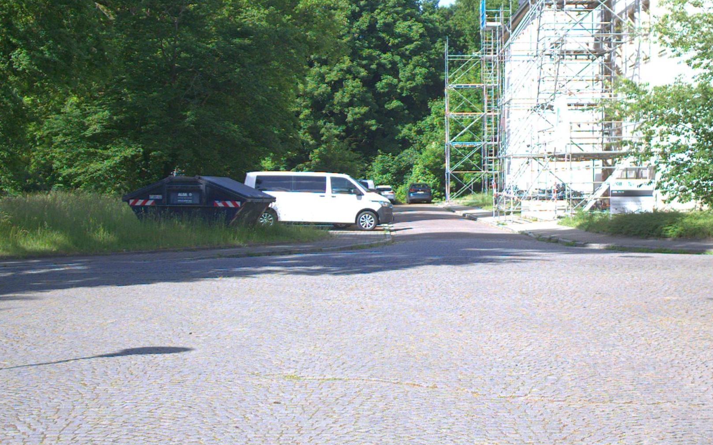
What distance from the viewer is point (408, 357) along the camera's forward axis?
490 inches

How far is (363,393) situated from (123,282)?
12.1 meters

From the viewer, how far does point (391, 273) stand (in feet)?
74.5

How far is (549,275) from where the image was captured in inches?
872

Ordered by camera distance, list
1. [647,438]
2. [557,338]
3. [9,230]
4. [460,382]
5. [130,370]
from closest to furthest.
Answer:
[647,438]
[460,382]
[130,370]
[557,338]
[9,230]

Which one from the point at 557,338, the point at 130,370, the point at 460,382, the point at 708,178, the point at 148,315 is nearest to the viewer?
the point at 460,382

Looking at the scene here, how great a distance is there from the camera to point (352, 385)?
35.1 feet

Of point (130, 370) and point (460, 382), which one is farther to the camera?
point (130, 370)

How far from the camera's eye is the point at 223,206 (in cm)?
3766

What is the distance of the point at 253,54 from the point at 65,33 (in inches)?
629

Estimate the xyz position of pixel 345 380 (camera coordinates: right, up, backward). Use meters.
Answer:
(-0.08, -1.14, -10.97)

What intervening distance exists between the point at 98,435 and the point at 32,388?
7.00ft

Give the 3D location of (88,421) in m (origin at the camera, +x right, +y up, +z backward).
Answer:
(-1.66, -1.23, -9.37)

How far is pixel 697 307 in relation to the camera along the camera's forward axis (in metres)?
17.3

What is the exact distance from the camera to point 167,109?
214ft

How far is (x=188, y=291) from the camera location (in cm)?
1998

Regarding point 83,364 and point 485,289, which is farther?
point 485,289

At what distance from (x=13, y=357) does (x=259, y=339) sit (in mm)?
2312

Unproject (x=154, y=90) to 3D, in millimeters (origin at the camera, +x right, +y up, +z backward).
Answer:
(-8717, 5691, -65431)

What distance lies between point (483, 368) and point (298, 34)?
57749 millimetres

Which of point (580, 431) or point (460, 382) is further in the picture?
point (460, 382)

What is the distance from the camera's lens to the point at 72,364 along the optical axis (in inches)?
488

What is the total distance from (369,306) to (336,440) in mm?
8722
